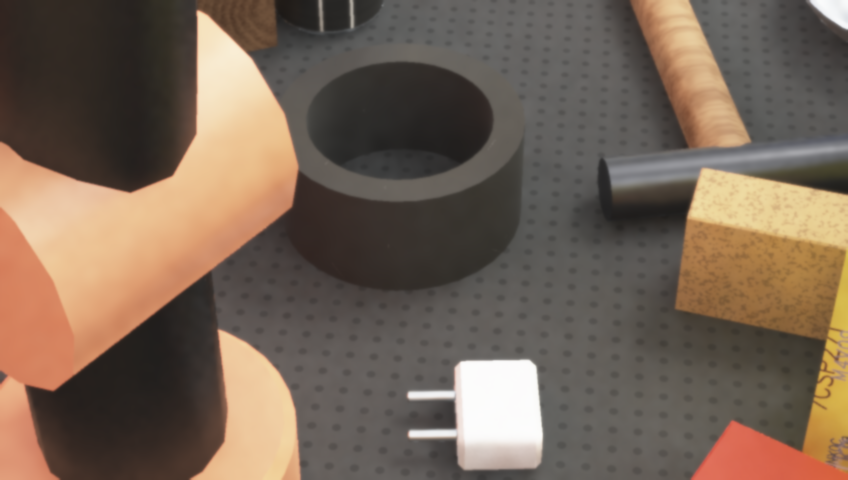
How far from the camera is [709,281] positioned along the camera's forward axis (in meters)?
0.676

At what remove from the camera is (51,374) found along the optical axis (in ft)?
1.659

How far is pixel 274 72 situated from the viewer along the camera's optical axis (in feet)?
2.643

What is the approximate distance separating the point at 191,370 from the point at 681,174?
250 millimetres

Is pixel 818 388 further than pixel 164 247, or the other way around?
pixel 818 388

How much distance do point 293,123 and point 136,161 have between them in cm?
22.4

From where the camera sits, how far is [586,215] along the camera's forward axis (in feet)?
2.404

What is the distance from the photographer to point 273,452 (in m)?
0.593

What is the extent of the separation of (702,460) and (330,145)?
215mm

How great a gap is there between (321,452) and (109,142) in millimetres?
203

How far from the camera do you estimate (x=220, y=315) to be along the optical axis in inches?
27.18

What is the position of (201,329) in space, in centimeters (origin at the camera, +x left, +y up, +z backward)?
(7.1, -2.8, -55.3)

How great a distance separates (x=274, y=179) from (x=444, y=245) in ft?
0.561

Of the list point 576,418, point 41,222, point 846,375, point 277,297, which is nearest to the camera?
point 41,222

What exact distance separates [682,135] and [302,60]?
180 mm

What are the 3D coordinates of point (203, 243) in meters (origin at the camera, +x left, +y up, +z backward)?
(0.065, -0.001, -0.512)

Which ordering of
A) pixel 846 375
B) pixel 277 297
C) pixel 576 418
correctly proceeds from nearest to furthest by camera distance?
pixel 846 375 < pixel 576 418 < pixel 277 297

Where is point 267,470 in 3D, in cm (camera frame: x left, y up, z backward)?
(5.3, -7.8, -58.7)

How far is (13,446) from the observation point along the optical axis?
0.595 m

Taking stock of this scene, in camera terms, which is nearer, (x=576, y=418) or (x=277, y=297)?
(x=576, y=418)

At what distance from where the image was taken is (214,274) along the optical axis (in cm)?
70.7

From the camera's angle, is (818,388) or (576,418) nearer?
(818,388)

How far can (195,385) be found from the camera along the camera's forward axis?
561 millimetres
